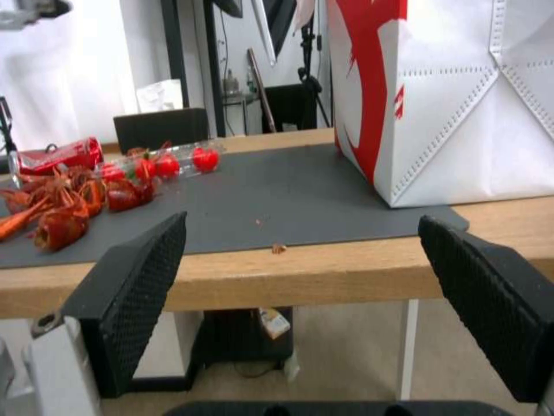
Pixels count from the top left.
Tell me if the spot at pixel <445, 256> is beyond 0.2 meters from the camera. Nope.
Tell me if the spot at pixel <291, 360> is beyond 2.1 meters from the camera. Nope.
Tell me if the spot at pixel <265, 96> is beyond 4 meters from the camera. Nope.
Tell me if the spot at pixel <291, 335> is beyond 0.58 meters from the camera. Yep.
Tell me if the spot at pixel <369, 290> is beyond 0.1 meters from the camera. Yep.
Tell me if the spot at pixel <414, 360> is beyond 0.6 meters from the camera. Yep.
